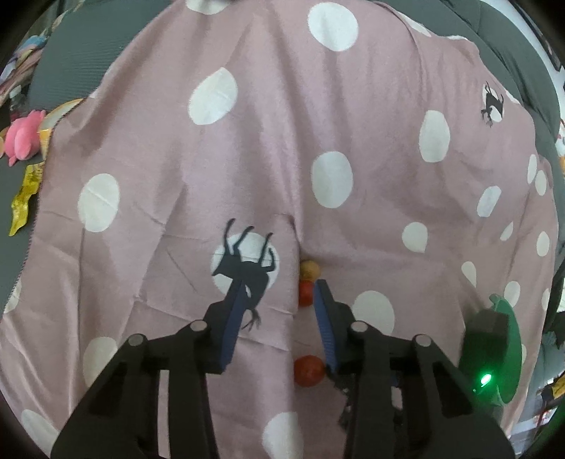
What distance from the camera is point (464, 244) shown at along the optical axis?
1.108 ft

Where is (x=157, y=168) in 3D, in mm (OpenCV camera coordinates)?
(-139, -69, 204)

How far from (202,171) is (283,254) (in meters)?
0.122

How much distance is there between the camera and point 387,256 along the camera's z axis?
26.3cm

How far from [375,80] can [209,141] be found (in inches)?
8.20

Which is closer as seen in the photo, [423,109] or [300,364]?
[300,364]

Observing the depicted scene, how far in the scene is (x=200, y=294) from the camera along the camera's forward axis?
0.196 metres

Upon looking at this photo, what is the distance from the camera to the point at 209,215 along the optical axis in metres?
0.213

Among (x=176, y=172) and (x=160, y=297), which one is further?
(x=176, y=172)

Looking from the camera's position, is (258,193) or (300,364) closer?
(300,364)

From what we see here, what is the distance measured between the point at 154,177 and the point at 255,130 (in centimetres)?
12.2

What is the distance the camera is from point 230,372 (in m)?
0.163

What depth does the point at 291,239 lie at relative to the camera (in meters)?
0.224

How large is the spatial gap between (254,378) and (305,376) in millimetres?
47

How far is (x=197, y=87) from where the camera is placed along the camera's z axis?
0.633 feet

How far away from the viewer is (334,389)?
0.174m

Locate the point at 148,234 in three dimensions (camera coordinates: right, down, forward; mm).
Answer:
(-139, 4, 194)

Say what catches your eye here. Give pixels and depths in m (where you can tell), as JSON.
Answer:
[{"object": "green dish", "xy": [512, 347]}, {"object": "pink spotted cloth", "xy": [282, 141], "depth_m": 0.212}]
